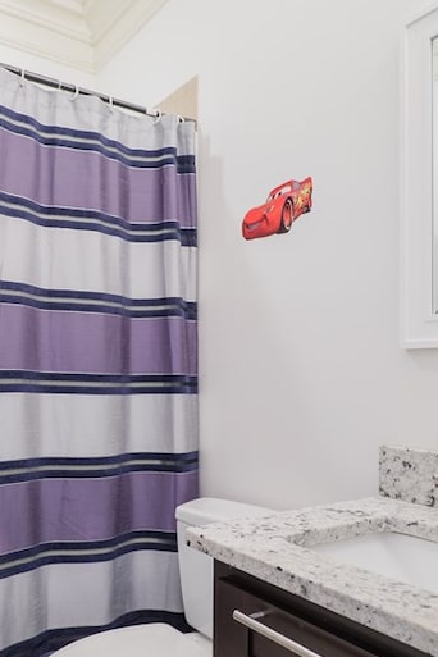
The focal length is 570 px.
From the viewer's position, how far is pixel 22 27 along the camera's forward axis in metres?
2.36

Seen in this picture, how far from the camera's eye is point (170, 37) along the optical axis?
212 cm

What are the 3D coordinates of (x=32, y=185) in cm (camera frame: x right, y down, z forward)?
(-55, -42, 166)

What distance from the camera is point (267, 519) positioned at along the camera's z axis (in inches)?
41.4

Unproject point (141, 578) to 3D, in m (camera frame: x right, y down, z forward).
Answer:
(-0.25, 0.80, 1.75)

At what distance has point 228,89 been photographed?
186cm

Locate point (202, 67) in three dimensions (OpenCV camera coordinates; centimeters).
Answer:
(-6, -87, 197)

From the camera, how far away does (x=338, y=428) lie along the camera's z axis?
143 cm

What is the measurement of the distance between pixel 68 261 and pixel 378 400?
973 mm

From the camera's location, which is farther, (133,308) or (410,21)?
(133,308)

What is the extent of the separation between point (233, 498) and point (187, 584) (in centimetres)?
30

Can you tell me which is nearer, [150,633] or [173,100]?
[150,633]

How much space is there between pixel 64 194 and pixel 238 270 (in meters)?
0.58

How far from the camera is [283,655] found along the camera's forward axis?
799 millimetres

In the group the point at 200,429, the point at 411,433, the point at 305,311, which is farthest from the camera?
the point at 200,429

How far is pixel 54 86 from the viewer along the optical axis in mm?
1768

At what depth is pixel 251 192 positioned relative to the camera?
1763 millimetres

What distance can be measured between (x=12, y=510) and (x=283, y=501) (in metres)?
0.76

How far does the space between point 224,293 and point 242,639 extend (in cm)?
114

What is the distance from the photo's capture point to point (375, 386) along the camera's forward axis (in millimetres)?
1363

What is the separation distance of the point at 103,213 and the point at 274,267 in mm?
570

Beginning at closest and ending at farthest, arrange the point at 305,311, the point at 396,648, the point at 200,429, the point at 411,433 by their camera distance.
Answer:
1. the point at 396,648
2. the point at 411,433
3. the point at 305,311
4. the point at 200,429
